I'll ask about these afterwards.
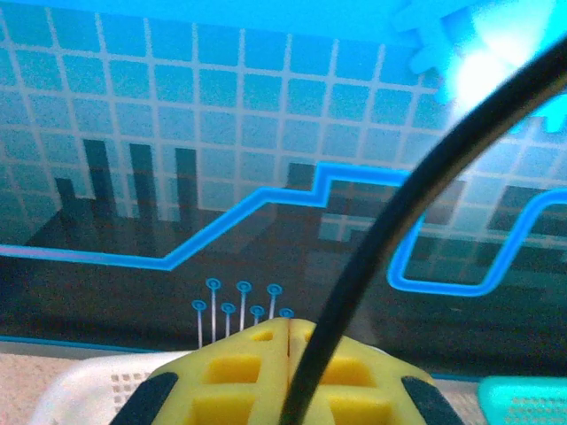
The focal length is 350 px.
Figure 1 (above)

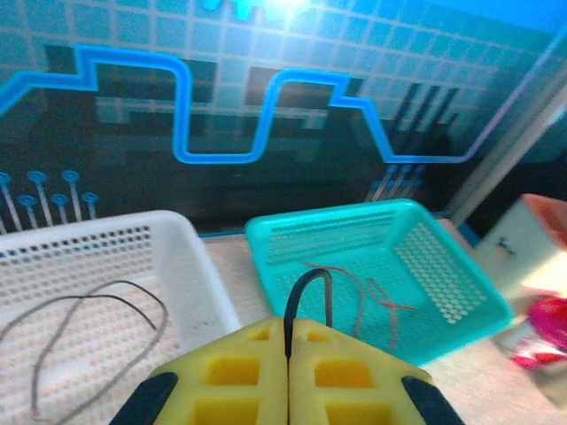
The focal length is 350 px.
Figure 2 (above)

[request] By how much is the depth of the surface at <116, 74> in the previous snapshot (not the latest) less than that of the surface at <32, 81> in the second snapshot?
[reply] 65 mm
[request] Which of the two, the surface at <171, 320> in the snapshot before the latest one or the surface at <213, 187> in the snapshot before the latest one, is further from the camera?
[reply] the surface at <171, 320> in the snapshot before the latest one
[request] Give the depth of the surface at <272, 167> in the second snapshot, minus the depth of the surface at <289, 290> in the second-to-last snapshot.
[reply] 141 mm
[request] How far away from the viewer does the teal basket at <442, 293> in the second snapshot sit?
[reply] 587 mm
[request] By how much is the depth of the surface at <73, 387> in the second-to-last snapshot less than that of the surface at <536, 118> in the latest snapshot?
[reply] 340 mm
